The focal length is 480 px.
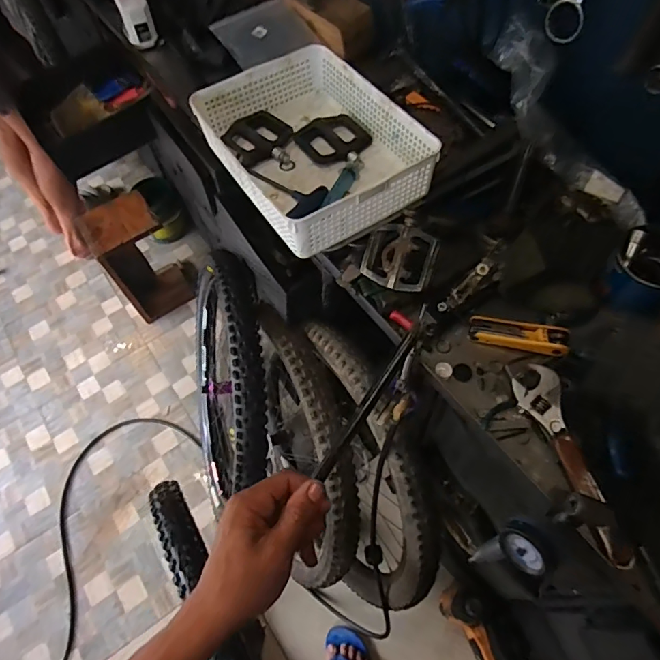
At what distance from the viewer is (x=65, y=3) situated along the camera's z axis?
1606 mm

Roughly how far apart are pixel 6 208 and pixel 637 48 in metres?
2.179

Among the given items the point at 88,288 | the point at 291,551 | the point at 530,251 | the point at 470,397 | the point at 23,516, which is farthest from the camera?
the point at 88,288

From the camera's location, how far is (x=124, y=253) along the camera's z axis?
5.402ft

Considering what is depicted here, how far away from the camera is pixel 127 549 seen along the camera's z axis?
132.8 centimetres

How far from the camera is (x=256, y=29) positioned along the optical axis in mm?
987

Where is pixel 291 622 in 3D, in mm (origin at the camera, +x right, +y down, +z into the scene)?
(-99, 753, 1226)

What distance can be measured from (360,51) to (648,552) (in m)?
0.973

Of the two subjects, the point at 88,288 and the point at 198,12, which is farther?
the point at 88,288

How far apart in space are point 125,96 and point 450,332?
116.6 cm

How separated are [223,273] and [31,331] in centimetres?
108.4

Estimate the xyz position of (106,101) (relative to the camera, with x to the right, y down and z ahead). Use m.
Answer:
(-0.616, -0.629, 1.307)

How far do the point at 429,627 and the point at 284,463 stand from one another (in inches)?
22.03

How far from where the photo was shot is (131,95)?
1322 millimetres

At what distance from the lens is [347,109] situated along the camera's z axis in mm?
785

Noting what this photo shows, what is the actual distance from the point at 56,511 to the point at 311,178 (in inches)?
49.79

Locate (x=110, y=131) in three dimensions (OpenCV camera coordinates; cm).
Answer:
(-58.9, -53.0, 127.3)

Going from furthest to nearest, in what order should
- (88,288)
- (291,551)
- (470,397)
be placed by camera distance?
(88,288)
(470,397)
(291,551)

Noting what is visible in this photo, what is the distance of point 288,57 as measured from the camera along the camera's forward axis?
772 millimetres

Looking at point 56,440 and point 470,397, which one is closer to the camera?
point 470,397

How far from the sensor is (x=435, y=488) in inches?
32.85

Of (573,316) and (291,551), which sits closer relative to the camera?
(291,551)

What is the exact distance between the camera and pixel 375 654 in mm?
1176
